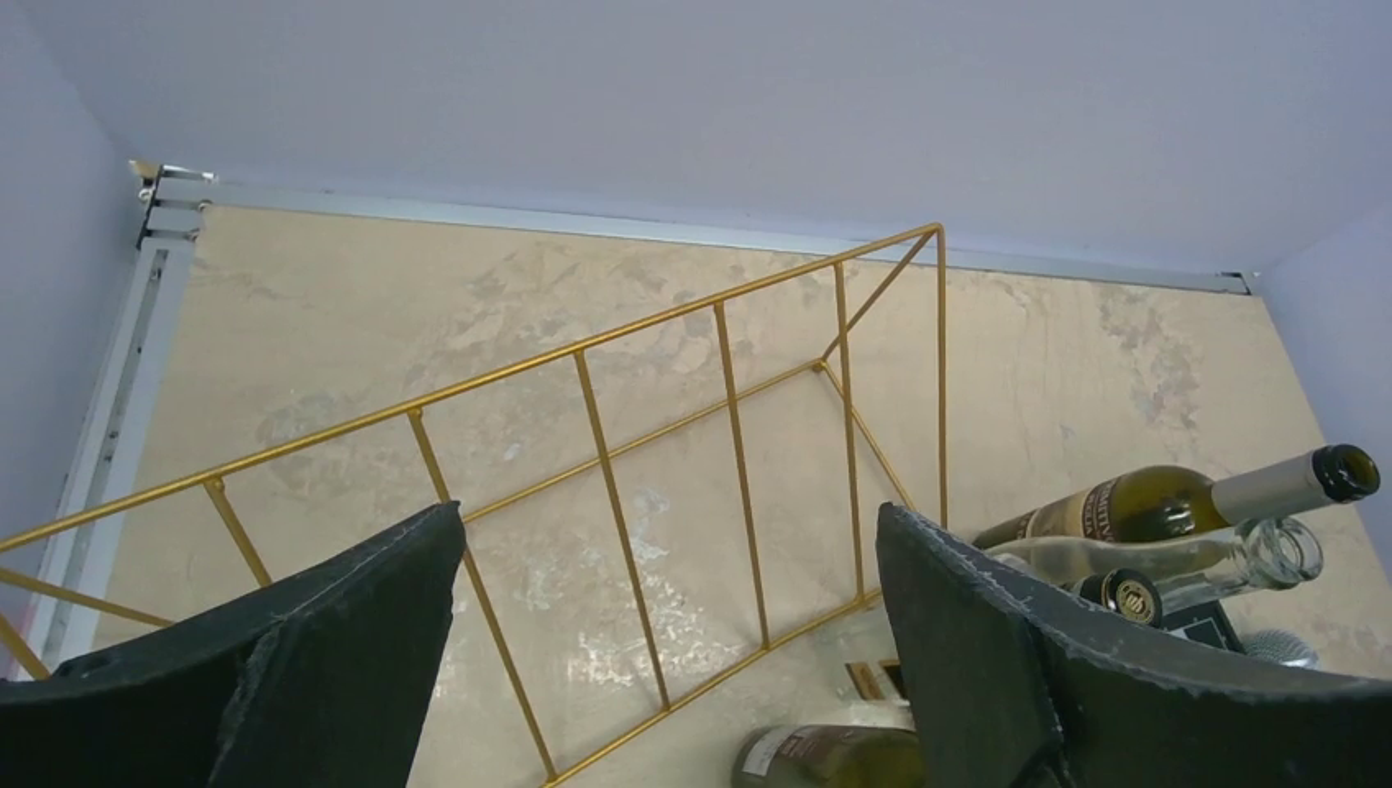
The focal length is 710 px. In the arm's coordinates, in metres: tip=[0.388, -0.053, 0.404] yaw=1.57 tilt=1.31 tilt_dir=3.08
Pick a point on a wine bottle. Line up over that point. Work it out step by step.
Wine bottle: at (1205, 567)
Going straight down, the gripper lands at: (560, 677)
Offset right in the picture ≈ 0.284 m
Offset up in the picture ≈ 0.033 m
Picture right, in the arm's axes = (cos(yaw), sin(yaw)) = (cos(1.57), sin(1.57)) = (0.001, 1.000)
Picture up, in the arm's axes = (-sin(yaw), cos(yaw)) = (-1.000, 0.001)
Move = offset right × picture right + offset up × picture up = 0.284 × (0.001, 1.000) + 0.033 × (-1.000, 0.001) = (-0.033, 0.284) m
Target = tip + move = (0.388, -0.053) + (-0.033, 0.284) = (0.355, 0.231) m
Distance to move = √((-0.033)² + 0.284²) = 0.286 m
Lined up already (within 0.02 m)? 0.286 ≥ 0.02, so no
